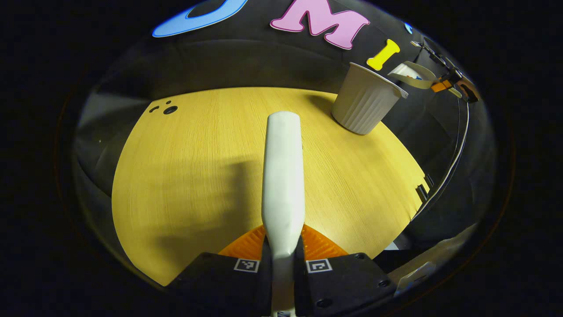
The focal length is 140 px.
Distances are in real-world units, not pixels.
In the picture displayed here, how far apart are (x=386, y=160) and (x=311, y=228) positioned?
0.436 metres

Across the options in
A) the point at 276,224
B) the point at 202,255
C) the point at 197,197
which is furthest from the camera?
the point at 197,197

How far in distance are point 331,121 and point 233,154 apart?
0.340 m

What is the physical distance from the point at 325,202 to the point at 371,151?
0.285m

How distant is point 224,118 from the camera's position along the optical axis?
33.2 centimetres

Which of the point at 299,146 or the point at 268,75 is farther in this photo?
the point at 268,75

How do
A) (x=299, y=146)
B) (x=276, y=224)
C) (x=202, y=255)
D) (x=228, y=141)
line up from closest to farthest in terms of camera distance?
1. (x=202, y=255)
2. (x=276, y=224)
3. (x=299, y=146)
4. (x=228, y=141)

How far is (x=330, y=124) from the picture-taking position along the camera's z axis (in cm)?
42.0

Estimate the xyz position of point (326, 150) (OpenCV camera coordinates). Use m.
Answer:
(0.111, -0.033, 0.338)

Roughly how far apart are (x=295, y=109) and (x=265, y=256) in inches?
17.54

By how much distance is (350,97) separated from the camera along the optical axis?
0.356 m

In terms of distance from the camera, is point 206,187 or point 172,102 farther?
point 172,102

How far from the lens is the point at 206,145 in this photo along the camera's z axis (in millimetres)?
269

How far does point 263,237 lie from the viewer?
0.107 meters

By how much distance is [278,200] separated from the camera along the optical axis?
0.350 feet

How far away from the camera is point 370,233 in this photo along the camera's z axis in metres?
0.221

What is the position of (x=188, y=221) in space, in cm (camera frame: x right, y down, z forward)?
(-15.1, 10.8, 17.2)

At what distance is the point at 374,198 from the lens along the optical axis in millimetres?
280

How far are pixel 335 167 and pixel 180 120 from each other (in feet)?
1.395

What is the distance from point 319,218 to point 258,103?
0.395 meters

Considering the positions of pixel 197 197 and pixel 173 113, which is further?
pixel 173 113

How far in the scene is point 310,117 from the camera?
417 mm

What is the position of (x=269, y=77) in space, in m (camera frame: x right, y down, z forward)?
(-0.045, -0.366, 0.442)
